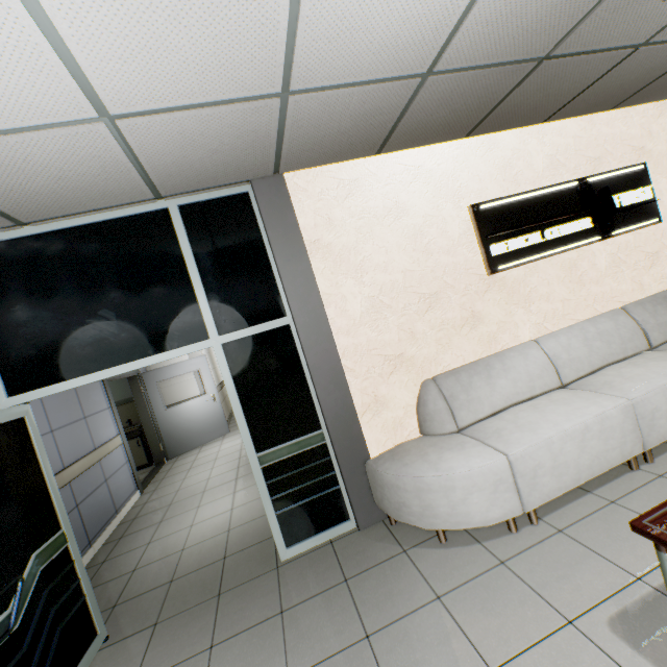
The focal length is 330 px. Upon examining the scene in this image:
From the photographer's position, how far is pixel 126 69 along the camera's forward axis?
1.56 metres

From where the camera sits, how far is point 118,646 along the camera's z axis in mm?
2541

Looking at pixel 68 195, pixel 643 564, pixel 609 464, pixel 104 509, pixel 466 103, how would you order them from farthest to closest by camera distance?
pixel 104 509 > pixel 466 103 > pixel 609 464 > pixel 68 195 > pixel 643 564

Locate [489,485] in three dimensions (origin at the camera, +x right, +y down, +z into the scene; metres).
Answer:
(1.11, 1.08, 2.38)

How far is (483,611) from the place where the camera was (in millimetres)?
1958

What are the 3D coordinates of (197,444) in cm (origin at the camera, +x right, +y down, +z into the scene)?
(-319, 260, 782)

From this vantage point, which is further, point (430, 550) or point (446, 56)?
point (430, 550)

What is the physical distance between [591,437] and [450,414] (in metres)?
1.02

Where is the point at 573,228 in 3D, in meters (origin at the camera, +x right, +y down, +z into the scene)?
(2.60, -1.13, 3.61)

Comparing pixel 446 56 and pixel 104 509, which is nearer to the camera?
pixel 446 56

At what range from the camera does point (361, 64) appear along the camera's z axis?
1975 millimetres

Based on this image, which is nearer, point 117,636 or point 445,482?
point 445,482

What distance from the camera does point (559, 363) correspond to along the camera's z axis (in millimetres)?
3285

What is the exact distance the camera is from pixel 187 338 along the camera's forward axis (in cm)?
286

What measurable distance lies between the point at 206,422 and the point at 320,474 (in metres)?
5.80

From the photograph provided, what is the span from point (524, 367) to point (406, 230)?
5.75 feet

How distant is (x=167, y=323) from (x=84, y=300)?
64 centimetres

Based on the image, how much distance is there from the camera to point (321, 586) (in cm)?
252

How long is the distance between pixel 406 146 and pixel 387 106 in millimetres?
805

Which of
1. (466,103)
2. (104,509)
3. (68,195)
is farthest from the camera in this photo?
(104,509)

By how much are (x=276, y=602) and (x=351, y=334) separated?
2186mm

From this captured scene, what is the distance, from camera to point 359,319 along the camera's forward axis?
314 centimetres

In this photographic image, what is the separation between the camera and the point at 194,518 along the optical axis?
169 inches
